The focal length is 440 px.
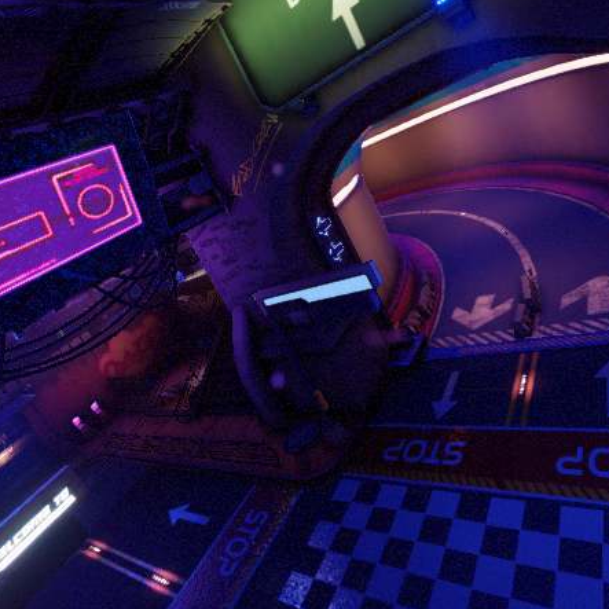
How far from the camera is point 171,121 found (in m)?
15.7

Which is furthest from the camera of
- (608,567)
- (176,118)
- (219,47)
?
(176,118)

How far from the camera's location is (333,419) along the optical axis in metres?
19.2

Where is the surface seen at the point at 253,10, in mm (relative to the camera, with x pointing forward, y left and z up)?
(12442, 1550, 8962)

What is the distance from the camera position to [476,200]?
40.6m

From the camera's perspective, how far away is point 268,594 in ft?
47.9

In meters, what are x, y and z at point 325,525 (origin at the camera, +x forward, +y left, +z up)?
(15.91, -0.64, -7.42)

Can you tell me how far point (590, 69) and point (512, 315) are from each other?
15.8 metres

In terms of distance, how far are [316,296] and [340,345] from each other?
15.8 feet

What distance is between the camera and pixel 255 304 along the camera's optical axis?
67.1ft

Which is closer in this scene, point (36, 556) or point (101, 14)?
point (101, 14)

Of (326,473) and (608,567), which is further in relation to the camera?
(326,473)

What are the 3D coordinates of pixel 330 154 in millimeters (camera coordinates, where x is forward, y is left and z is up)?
(17333, -1028, 6109)

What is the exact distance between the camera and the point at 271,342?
20.8 m

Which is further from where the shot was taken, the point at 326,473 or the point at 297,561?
the point at 326,473

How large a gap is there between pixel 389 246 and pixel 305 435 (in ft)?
47.8

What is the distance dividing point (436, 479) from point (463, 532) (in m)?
2.15

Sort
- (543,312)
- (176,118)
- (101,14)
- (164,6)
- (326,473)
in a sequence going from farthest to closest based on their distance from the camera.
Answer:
(543,312), (326,473), (176,118), (164,6), (101,14)

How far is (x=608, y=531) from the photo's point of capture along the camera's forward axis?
11782mm

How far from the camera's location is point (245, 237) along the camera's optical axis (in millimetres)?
18496

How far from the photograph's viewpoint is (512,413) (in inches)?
647

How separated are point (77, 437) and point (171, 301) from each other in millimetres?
12884

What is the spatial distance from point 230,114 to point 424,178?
42.5 m
